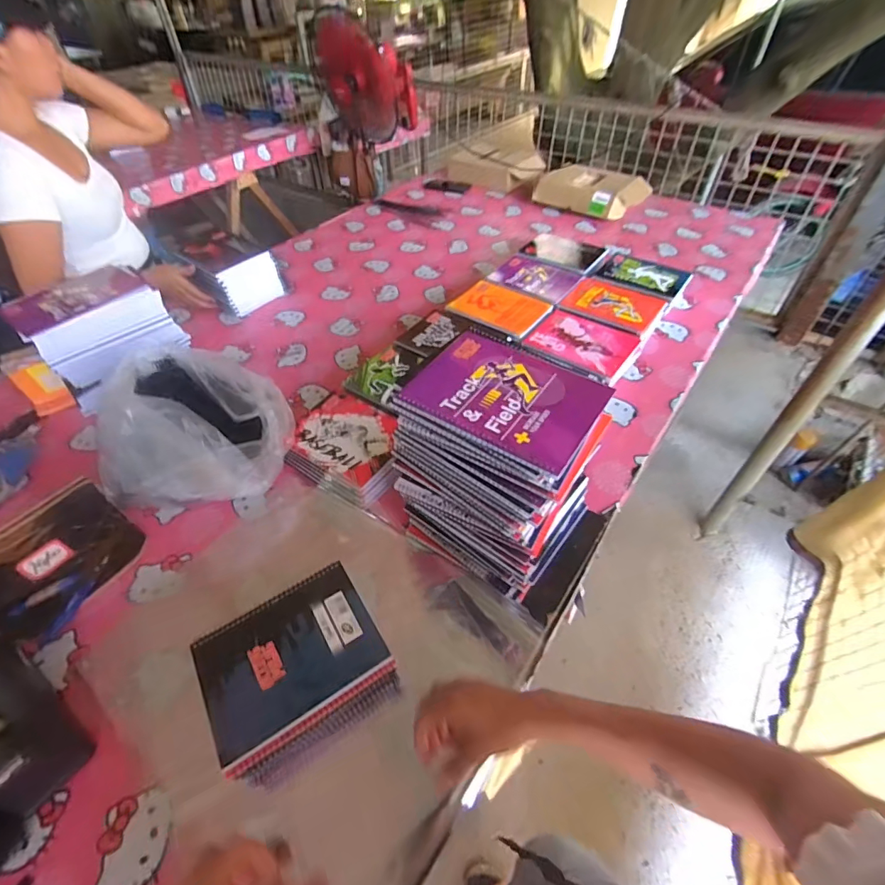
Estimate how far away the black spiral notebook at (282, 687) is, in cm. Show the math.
Edge pixels: (211, 732), (382, 634)
Actual size ≈ 23.2 cm
Size in the image = √((382 − 211)² + (732 − 634)²) = 197 px
Focal length ≈ 450 px
Depth = focal length × actual size ÷ size in the image = 450 × 23.2 ÷ 197 = 53.0 cm
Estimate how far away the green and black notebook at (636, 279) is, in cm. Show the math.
Edge pixels: (602, 260), (684, 287)
Actual size ≈ 20.7 cm
Size in the image = √((684 − 602)² + (287 − 260)²) = 86 px
Depth = focal length × actual size ÷ size in the image = 450 × 20.7 ÷ 86 = 108.3 cm
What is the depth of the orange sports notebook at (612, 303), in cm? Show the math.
Edge pixels: (571, 290), (659, 319)
Actual size ≈ 21.0 cm
Size in the image = √((659 − 571)² + (319 − 290)²) = 93 px
Depth = focal length × actual size ÷ size in the image = 450 × 21.0 ÷ 93 = 101.6 cm
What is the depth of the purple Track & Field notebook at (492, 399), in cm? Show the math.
Edge pixels: (423, 368), (580, 447)
Actual size ≈ 19.2 cm
Size in the image = √((580 − 423)² + (447 − 368)²) = 176 px
Depth = focal length × actual size ÷ size in the image = 450 × 19.2 ÷ 176 = 49.1 cm
